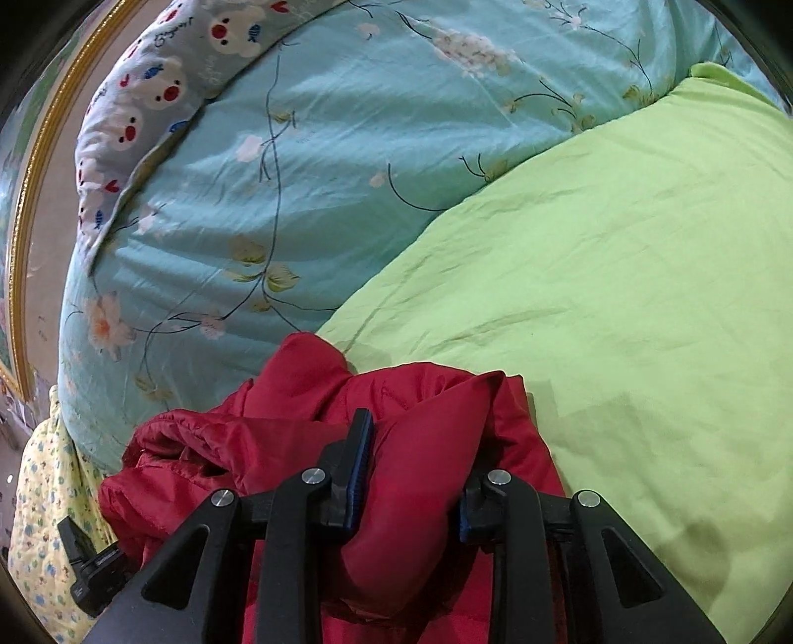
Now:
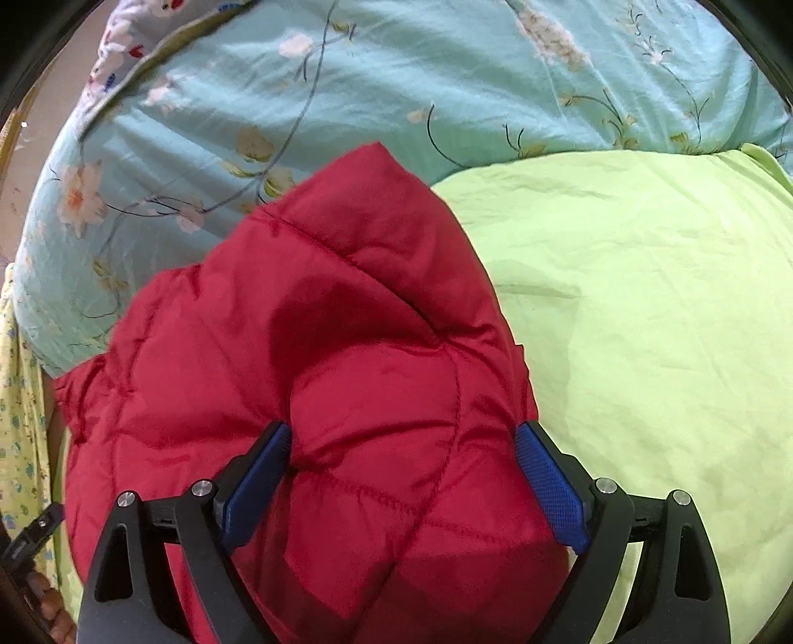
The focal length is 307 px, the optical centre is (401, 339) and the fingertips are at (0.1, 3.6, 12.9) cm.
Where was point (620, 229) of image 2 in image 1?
[597, 220]
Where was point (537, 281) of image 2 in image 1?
[529, 304]
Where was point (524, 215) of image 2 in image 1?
[504, 240]
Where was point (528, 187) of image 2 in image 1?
[501, 209]
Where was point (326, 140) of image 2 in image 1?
[308, 227]
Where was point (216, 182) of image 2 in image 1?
[225, 291]
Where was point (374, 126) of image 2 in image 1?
[344, 202]
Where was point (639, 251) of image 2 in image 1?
[621, 236]
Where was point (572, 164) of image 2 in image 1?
[537, 169]
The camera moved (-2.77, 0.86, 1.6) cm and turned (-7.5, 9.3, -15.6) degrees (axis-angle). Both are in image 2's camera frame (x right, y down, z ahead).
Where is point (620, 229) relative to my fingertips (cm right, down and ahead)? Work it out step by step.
In image 1: (597, 220)
Lens distortion: too large to triangulate
Depth by eye ≈ 17.1 cm
Right of the camera ≈ 16.0 cm
Down from the camera ≈ -8.1 cm
Offset = (right, down, depth) - fingertips = (16.0, -8.1, 17.1) - (0.1, 3.6, 12.9) = (15.9, -11.7, 4.2) cm
Between the fingers? no
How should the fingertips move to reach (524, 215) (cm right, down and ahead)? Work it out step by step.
In image 1: (504, 240)
Lens distortion: too large to triangulate
Depth by eye ≈ 20.7 cm
Right of the camera ≈ 9.4 cm
Down from the camera ≈ -9.5 cm
Offset = (right, down, depth) - fingertips = (9.4, -9.5, 20.7) - (0.1, 3.6, 12.9) = (9.3, -13.1, 7.8) cm
Between the fingers? no
